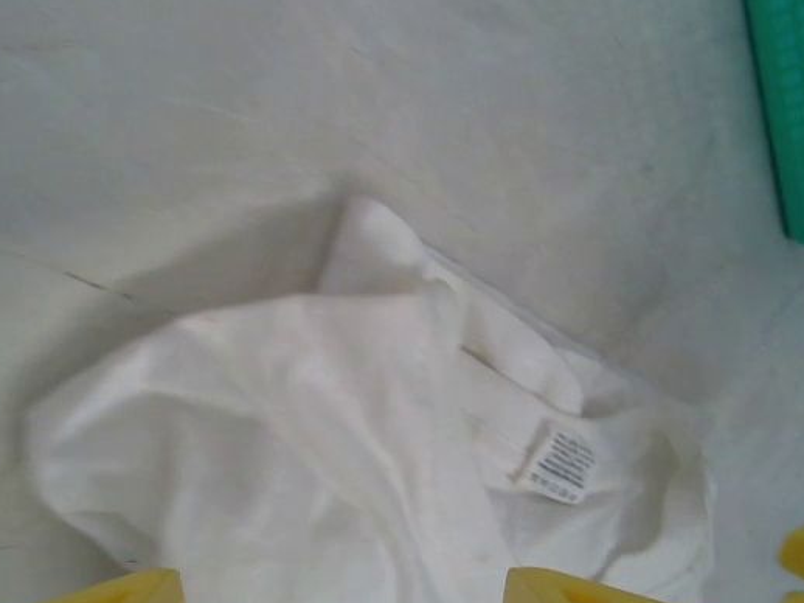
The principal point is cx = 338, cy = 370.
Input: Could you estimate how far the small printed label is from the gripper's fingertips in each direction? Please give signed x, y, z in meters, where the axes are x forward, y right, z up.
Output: (0.125, 0.078, 0.001)
